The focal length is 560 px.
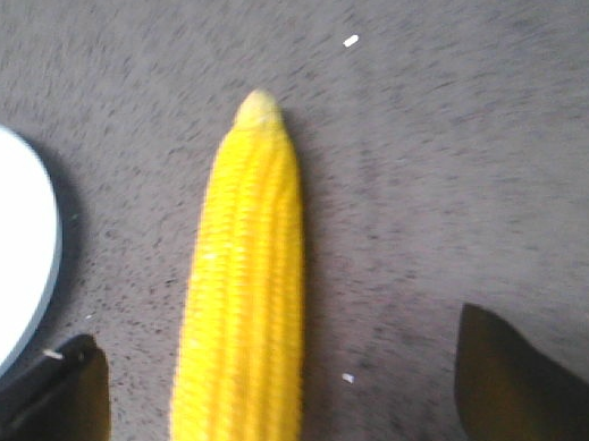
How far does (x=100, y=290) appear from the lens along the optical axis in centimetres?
28.6

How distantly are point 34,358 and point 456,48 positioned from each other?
0.910ft

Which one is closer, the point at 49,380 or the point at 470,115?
the point at 49,380

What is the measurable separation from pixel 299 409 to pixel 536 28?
239mm

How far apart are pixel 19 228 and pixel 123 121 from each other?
0.276ft

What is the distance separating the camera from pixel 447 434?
236 mm

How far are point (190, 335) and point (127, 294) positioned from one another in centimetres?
7.5

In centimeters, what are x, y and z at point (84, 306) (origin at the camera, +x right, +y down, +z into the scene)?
(-10.7, 4.4, 28.3)

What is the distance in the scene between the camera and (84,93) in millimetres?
343

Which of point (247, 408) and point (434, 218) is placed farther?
point (434, 218)

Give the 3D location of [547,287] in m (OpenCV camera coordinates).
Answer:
(0.112, 0.030, 0.254)

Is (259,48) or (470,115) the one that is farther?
(259,48)

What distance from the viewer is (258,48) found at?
1.108 ft

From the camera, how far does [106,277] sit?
0.289 m

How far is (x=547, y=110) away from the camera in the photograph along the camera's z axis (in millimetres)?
291

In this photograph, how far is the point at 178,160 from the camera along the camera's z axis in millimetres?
312

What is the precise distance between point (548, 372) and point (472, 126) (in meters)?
0.220

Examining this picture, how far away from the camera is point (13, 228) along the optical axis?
0.303m

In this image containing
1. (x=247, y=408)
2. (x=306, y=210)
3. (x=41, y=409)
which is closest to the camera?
(x=41, y=409)

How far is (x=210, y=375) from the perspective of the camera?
8.28 inches

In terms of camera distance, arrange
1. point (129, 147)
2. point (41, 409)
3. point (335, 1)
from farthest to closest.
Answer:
point (335, 1), point (129, 147), point (41, 409)

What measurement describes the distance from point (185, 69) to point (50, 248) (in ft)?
0.440

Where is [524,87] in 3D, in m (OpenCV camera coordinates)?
(0.120, -0.069, 0.298)
